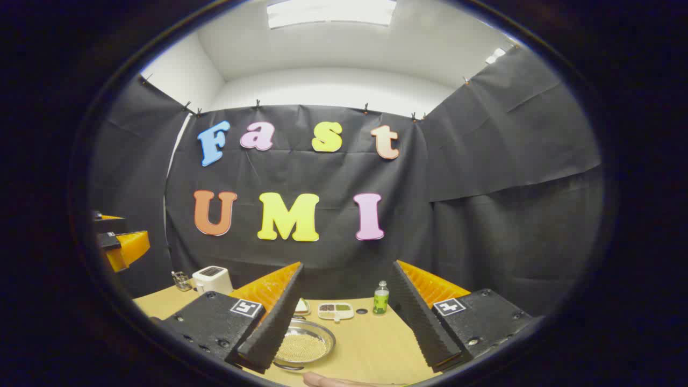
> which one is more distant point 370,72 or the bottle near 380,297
point 370,72
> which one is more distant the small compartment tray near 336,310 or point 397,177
point 397,177
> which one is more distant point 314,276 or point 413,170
point 413,170
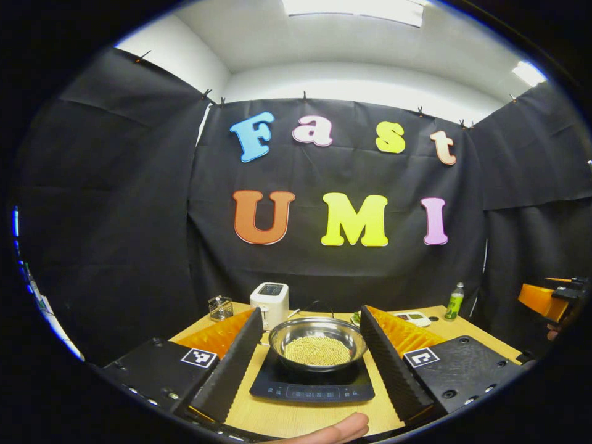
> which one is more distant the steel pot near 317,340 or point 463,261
point 463,261
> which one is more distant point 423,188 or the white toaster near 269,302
point 423,188
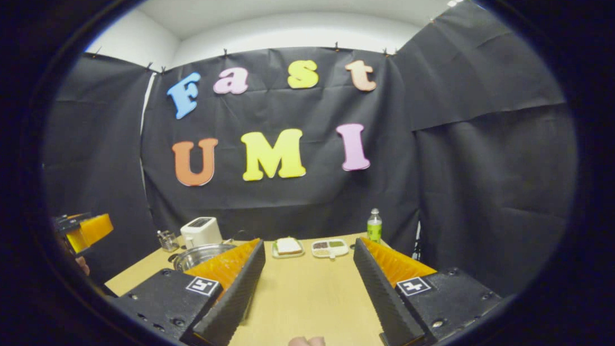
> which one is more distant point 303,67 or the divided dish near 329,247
point 303,67
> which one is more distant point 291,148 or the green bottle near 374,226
point 291,148
